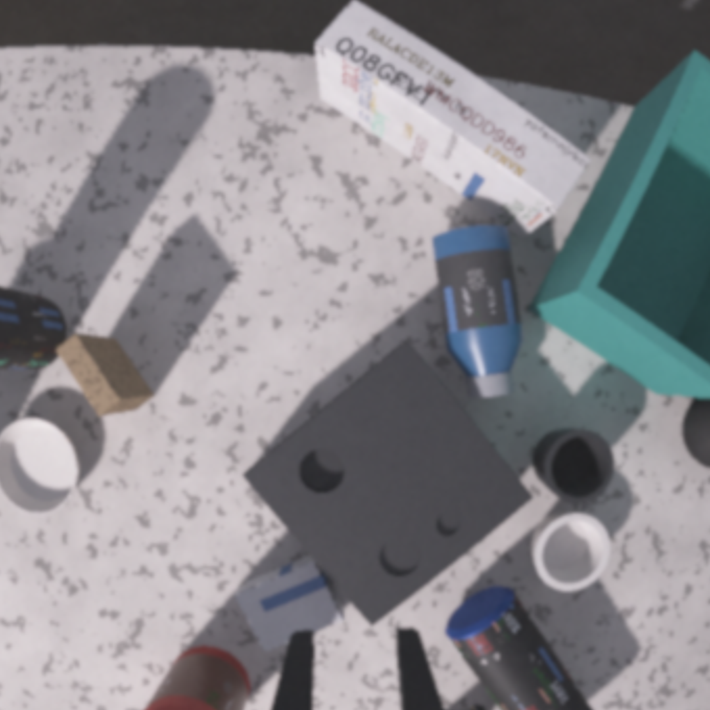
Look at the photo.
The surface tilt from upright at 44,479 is 90°.
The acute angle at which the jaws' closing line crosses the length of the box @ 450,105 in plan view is 38°.
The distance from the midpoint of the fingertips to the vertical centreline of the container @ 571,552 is 16.3cm.
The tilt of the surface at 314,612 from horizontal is 0°.
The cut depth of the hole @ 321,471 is 1.0cm.
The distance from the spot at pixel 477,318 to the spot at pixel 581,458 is 13.0cm.
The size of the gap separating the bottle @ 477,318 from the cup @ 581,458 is 4.0cm.
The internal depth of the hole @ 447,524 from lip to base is 0.3cm.
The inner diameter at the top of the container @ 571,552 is 4.4cm.
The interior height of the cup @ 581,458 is 3.4cm.
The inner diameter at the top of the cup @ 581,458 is 4.0cm.
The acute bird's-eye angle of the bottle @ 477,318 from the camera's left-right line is 83°.
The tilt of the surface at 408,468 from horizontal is 0°.
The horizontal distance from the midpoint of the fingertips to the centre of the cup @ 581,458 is 14.5cm.
